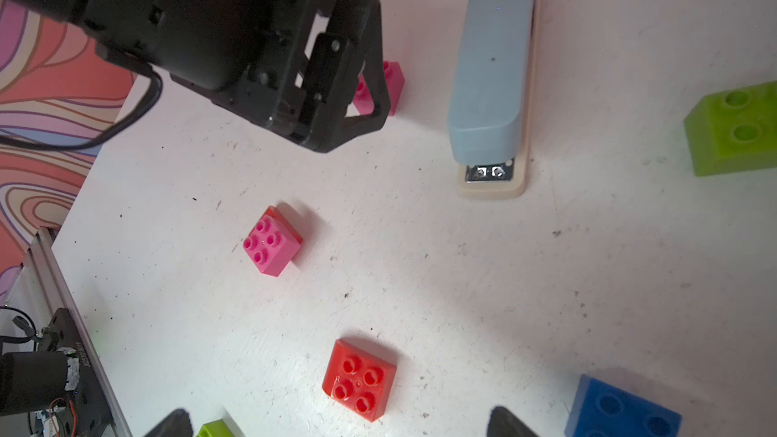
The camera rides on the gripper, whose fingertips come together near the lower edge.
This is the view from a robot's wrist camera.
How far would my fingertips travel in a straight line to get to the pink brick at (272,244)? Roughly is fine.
0.17 m
